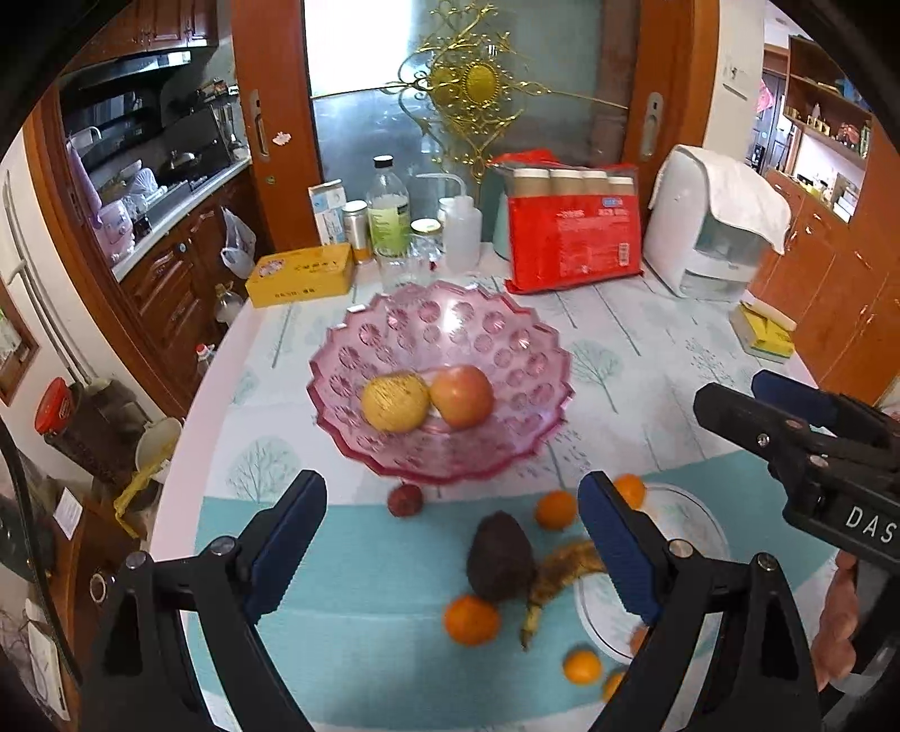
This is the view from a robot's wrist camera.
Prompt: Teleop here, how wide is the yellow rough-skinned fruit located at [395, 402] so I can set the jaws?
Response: 6.8 cm.

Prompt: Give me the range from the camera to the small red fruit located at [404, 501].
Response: 30.2 cm.

